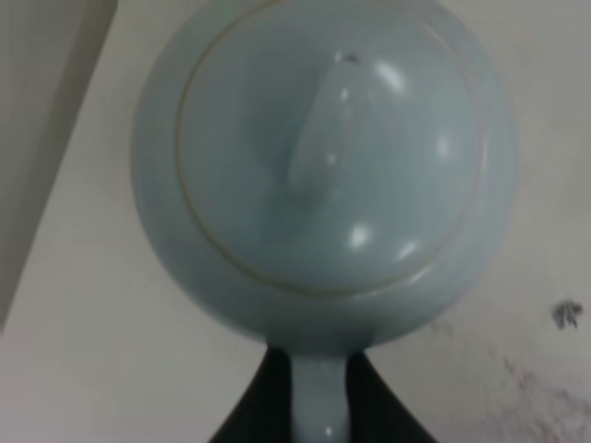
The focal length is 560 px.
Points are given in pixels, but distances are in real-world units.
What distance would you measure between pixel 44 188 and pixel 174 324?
137 millimetres

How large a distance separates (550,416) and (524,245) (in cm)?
7.8

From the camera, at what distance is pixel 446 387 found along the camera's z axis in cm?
27.1

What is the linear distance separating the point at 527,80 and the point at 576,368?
0.130 metres

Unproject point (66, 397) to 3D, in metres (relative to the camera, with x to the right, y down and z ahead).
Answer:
(-0.141, 0.110, 0.350)

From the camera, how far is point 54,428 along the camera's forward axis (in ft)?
1.165

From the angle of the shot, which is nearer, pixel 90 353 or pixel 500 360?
pixel 500 360

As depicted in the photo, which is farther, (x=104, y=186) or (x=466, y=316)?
(x=104, y=186)

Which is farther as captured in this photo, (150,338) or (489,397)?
(150,338)

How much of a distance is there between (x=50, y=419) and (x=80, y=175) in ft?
0.508

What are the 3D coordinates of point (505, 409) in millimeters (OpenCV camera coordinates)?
(98, 88, 262)

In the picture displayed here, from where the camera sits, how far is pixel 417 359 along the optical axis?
0.902 ft

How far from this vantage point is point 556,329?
0.831ft

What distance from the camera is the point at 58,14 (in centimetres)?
33.7

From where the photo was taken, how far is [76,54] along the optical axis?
0.355 metres

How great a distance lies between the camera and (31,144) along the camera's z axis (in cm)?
36.5

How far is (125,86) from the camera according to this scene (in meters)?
0.323

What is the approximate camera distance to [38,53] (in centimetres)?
33.8

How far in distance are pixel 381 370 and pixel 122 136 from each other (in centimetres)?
19.4

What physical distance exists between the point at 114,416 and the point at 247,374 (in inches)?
3.71

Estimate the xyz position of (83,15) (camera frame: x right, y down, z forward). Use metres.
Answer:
(-0.129, -0.125, 0.347)
